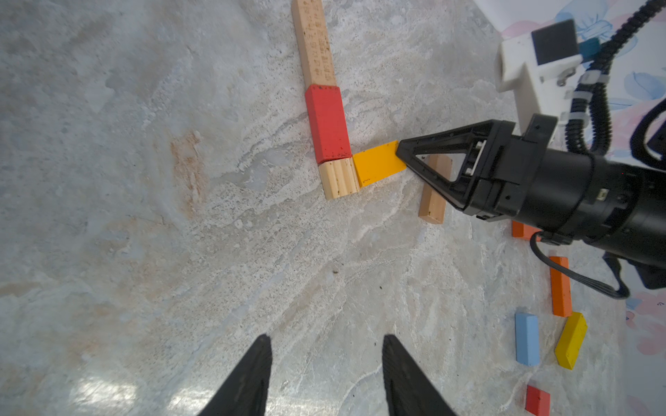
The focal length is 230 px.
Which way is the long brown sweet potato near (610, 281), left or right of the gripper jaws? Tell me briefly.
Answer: There isn't a long brown sweet potato in this view.
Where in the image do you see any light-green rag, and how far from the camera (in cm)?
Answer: I'd need a view that shows the light-green rag, and this one doesn't.
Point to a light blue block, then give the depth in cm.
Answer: (526, 339), 31.8 cm
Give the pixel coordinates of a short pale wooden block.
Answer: (338, 178)
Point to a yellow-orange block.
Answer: (378, 163)
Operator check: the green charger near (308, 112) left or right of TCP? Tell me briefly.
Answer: I'd need a view that shows the green charger, and this one doesn't.
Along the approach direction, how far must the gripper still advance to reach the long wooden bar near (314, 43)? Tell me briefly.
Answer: 17.8 cm more.
